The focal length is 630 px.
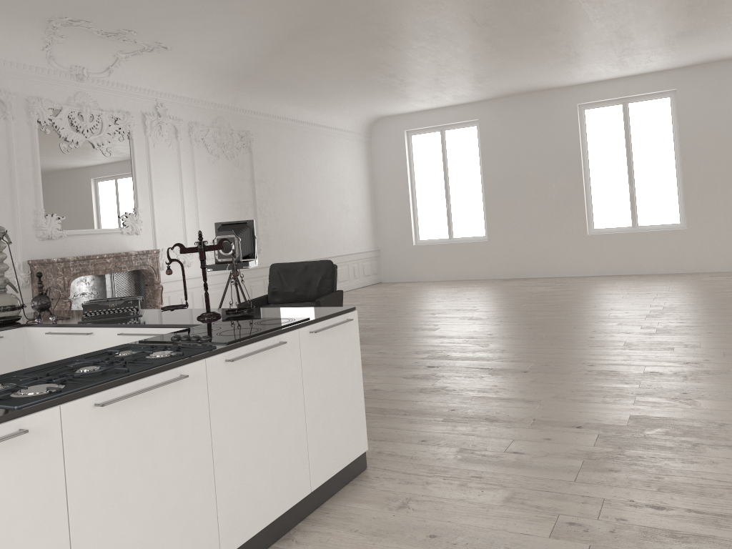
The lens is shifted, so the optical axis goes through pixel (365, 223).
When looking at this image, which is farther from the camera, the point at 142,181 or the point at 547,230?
the point at 547,230

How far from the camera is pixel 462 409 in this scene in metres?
4.39

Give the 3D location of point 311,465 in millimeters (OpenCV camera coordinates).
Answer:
(-257, 1131, 2965)

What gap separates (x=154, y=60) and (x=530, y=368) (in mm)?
6323

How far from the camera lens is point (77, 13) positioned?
670 cm

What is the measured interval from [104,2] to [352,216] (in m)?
7.98

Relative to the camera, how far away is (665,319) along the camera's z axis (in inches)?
285

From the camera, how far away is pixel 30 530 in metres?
1.74

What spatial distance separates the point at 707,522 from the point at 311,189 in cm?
1030

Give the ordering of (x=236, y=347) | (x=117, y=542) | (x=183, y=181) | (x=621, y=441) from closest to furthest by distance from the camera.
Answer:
(x=117, y=542), (x=236, y=347), (x=621, y=441), (x=183, y=181)

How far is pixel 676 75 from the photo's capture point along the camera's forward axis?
11.8 metres

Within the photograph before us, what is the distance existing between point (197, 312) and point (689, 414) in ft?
10.1

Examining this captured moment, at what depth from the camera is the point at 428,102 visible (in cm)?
1323

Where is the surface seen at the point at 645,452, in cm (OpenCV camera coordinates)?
(149, 122, 338)

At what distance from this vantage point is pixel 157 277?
8.12 meters

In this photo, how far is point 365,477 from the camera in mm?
3338

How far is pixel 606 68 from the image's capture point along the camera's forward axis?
1136cm

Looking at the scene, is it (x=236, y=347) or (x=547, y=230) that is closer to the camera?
(x=236, y=347)

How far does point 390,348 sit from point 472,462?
3359 millimetres

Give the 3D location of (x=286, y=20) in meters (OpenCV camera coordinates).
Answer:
(-0.94, -2.40, 7.44)

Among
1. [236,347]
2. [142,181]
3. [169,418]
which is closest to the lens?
[169,418]

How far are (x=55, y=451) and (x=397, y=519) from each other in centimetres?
159

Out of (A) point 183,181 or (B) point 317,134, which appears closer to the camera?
(A) point 183,181
